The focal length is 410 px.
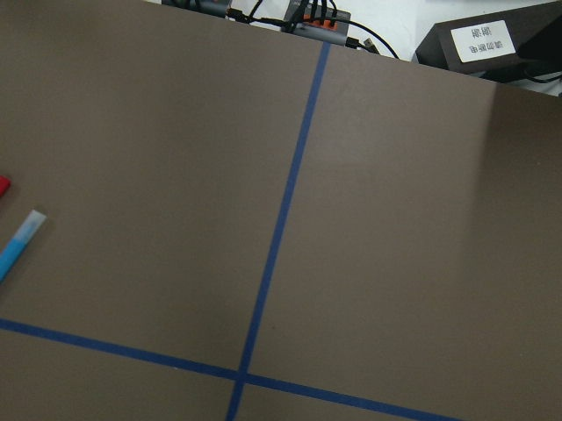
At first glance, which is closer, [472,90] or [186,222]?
[186,222]

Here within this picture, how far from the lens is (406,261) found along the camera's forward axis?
1.500 feet

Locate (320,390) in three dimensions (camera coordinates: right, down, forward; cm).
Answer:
(4.1, 19.4, 43.1)

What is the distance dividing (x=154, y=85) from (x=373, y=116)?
10.20 inches

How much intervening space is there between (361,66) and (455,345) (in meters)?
0.340

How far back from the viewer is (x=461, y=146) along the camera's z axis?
1.579 ft

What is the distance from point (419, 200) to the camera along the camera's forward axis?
0.469 m

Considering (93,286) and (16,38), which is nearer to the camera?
(93,286)

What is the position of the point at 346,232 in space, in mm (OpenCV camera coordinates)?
(74, 27, 458)

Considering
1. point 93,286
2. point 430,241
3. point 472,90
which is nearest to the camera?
point 93,286

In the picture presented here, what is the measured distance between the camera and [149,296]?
0.436 m

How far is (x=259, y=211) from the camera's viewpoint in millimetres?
456

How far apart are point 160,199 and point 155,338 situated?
0.491ft

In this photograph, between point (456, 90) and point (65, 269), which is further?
point (456, 90)

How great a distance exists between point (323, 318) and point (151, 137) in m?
0.281

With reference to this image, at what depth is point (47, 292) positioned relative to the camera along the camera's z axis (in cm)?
43.0

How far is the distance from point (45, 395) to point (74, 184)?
0.222m

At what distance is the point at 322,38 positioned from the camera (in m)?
0.563

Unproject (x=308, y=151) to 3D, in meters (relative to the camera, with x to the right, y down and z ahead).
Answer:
(0.032, -0.067, 0.470)

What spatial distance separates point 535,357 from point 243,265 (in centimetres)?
34.0

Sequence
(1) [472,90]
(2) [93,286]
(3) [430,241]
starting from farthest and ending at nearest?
(1) [472,90] > (3) [430,241] > (2) [93,286]

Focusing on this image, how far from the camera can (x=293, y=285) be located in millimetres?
446

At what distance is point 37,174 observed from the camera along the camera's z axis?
448 mm
